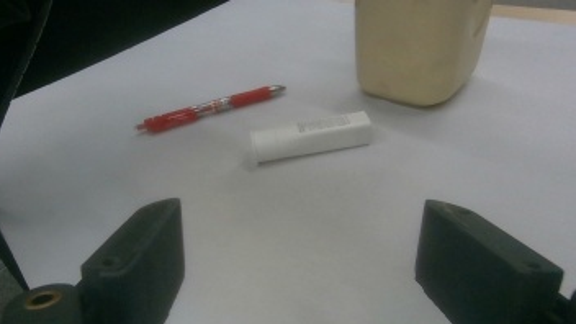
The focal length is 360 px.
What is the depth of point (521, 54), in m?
0.327
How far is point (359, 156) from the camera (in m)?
0.264
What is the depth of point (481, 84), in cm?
30.3
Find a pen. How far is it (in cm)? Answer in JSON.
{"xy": [156, 125], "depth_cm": 33.4}
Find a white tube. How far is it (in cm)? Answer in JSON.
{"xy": [341, 131], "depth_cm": 25.9}
